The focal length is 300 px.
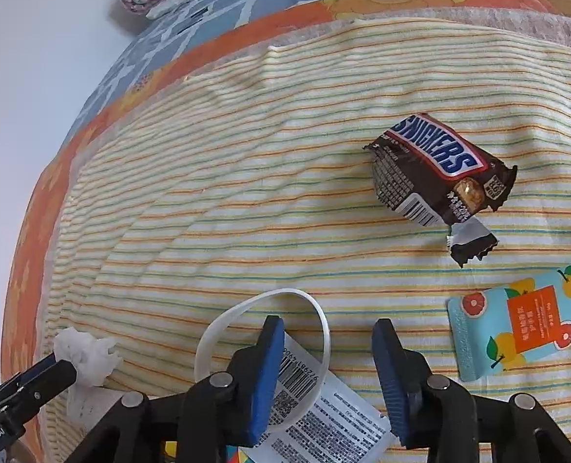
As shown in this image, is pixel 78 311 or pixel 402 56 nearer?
pixel 402 56

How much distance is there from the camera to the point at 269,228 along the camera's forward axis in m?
0.17

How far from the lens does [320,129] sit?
0.587ft

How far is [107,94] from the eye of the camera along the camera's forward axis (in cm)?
64.7

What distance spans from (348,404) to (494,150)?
147 millimetres

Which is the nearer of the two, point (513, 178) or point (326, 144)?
point (513, 178)

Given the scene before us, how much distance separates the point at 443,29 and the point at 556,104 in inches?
4.29

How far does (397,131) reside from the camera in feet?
0.45

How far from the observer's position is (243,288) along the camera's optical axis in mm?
158

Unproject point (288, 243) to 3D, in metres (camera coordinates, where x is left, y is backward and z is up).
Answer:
(-0.001, -0.156, -0.006)

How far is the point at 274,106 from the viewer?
20.6 cm

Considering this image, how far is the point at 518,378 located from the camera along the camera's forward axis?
0.09 meters

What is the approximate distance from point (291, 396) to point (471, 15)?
0.31 meters

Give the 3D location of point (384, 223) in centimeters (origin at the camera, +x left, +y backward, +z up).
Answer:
(-4.7, -13.7, 0.4)

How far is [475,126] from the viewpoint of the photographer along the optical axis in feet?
0.44

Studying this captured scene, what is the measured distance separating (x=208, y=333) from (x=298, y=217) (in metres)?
0.08

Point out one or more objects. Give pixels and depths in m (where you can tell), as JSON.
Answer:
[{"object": "white ring", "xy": [326, 337]}, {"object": "white sachet", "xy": [325, 437], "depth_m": 0.109}]

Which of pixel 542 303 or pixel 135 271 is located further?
pixel 135 271
